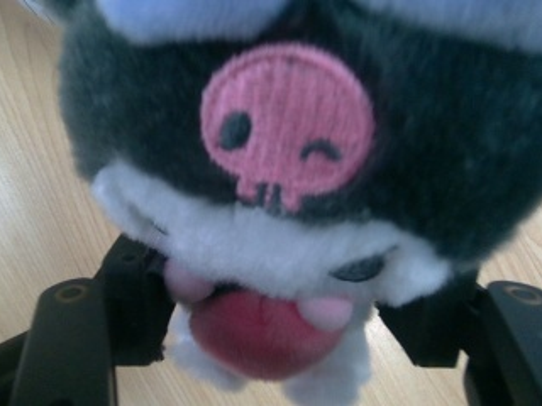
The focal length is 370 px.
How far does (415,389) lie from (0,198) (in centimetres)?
28.0

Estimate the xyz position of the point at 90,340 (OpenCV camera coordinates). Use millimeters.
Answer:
(-28, 21, 54)

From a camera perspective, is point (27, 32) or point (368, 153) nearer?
point (368, 153)

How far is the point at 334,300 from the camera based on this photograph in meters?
0.070

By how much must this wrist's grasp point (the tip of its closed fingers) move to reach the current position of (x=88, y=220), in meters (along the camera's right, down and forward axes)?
(-0.102, 0.004, 0.088)

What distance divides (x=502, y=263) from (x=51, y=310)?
10.75 inches

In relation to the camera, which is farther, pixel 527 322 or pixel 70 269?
pixel 70 269

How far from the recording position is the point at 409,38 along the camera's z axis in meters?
0.051

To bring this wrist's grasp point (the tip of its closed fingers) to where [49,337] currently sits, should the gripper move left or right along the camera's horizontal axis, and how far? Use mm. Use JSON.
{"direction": "left", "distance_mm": 33}

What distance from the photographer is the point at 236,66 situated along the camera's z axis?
61 mm

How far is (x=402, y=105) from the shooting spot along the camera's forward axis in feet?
0.207

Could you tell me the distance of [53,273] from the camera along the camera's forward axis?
0.199m

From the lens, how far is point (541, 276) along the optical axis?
262mm

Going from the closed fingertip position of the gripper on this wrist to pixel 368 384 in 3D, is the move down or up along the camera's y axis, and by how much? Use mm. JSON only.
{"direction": "down", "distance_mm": 110}

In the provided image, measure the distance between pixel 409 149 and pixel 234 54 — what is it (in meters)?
0.033

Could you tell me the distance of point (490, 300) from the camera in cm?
7.1

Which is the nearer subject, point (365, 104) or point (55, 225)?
point (365, 104)

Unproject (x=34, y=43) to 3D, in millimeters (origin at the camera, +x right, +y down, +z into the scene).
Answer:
(-130, -88, 191)

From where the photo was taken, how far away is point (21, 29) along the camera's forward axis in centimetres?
18.9

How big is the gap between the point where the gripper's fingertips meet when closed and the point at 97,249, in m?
0.135

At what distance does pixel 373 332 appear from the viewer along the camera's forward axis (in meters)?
0.240

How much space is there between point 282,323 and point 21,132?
0.195 m

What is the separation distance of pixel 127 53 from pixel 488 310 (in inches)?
3.13

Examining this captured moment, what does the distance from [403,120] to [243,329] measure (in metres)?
0.048

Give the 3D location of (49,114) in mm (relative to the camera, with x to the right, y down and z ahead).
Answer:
(-123, -50, 194)
